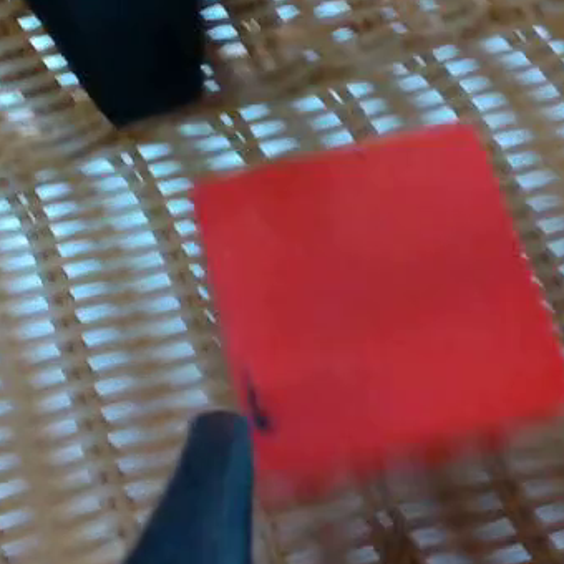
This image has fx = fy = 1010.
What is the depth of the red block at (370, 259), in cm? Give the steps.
Physical size ≈ 5.4 cm
Opposite edges: (342, 149), (422, 457)
Apparent size = √((422 − 342)² + (457 − 149)²) = 318 px
Distance = focal length × physical size / apparent size = 1010 × 5.4 / 318 = 17.2 cm
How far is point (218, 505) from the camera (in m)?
0.092
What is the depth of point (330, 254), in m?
0.173
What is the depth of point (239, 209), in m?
0.177
